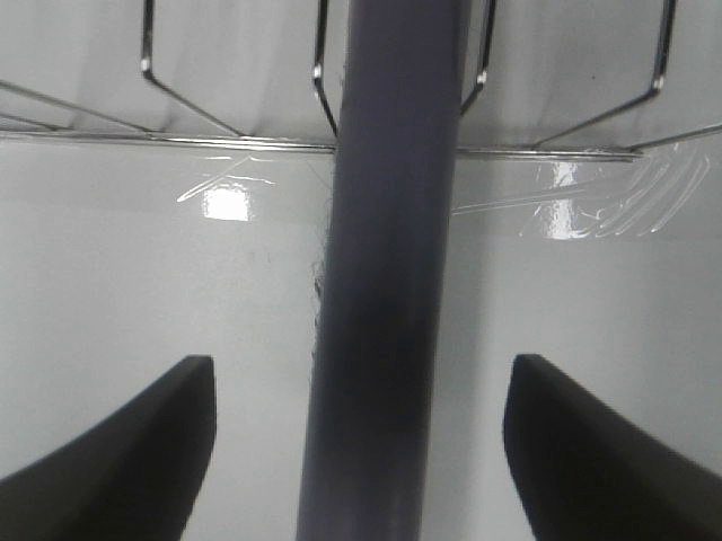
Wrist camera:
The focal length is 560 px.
**Give the 3D distance separating the spot at pixel 525,21 and the spot at pixel 267,517.**
227 mm

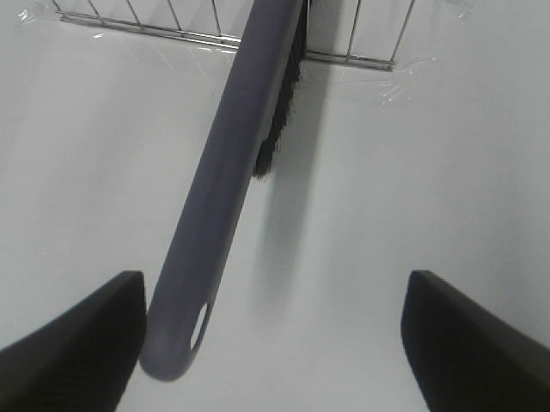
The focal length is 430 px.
**Give the 3D distance separating the spot at pixel 210,124 and the spot at pixel 486,52.**
239 mm

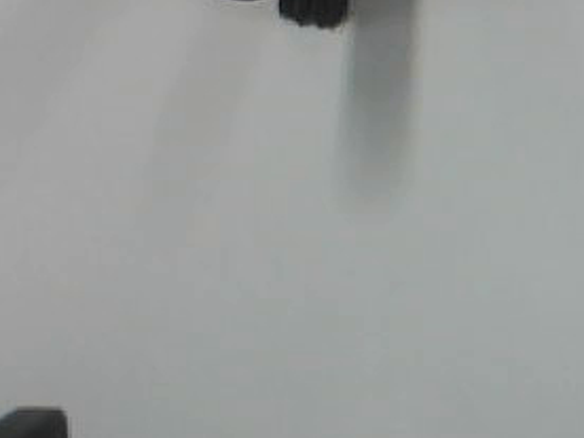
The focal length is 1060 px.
**Give the 3D distance separating the spot at pixel 77,436 and the spot at pixel 305,187.**
139 mm

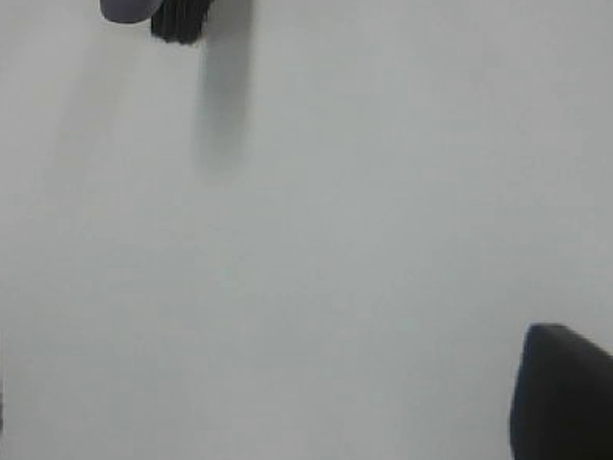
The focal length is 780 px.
**Give the 3D distance separating the spot at pixel 368,357 and the spot at pixel 259,64.**
218 mm

